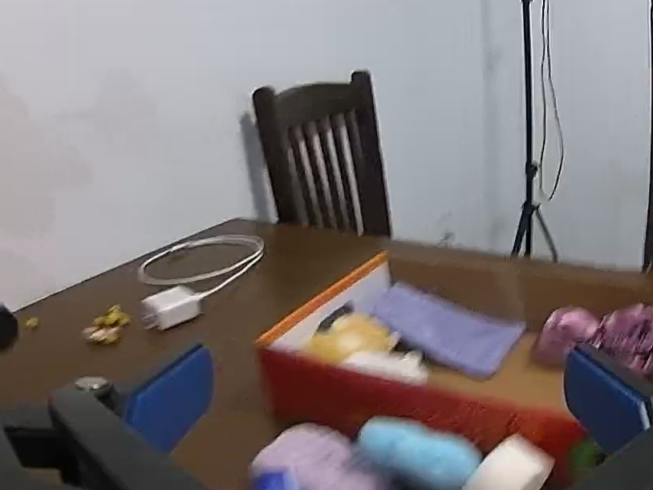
Q1. Would a gripper nudging the box @ (x=529, y=382) straight to the image's vertical midline push it left or right?
A1. left

Q2. Which image direction, left or right, takes a centred tool toward the lilac cloth @ (x=462, y=339)?
A2. right

